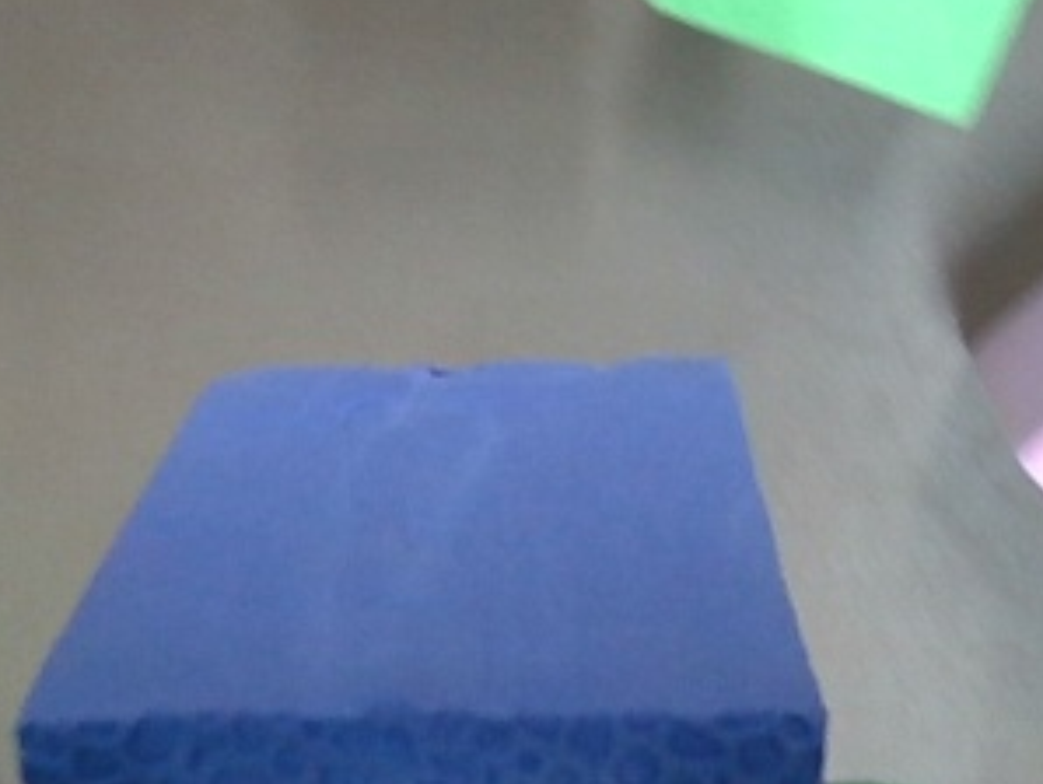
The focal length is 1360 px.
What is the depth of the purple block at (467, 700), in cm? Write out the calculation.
True span ≈ 5.8 cm
Endpoints: (26, 704), (816, 698)
Span in pixels = √((816 − 26)² + (704 − 698)²) = 790 px
Distance from the camera = focal length × true span ÷ span in pixels = 1360 × 5.8 ÷ 790 = 10.0 cm
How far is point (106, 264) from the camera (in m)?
0.326
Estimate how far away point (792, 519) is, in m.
0.320
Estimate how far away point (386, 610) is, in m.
0.108
